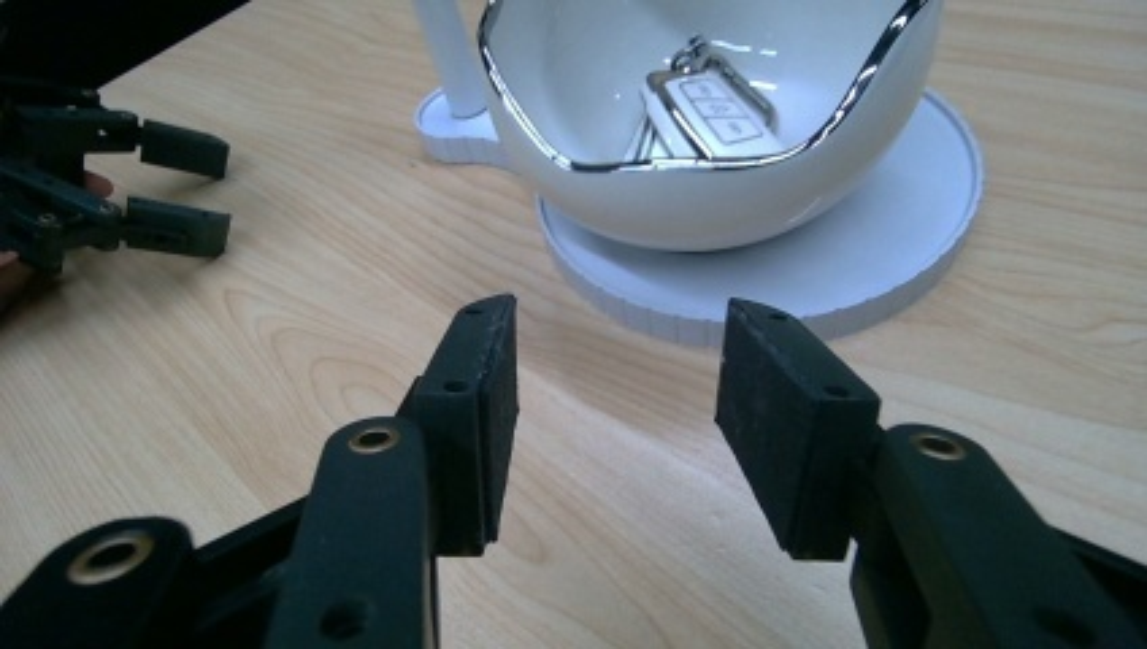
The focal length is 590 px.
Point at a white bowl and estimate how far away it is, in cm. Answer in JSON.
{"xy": [596, 150], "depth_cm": 23.5}
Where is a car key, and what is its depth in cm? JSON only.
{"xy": [704, 109], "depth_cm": 20.1}
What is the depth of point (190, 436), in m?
0.221
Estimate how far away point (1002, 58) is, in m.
0.267
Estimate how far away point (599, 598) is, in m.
0.158
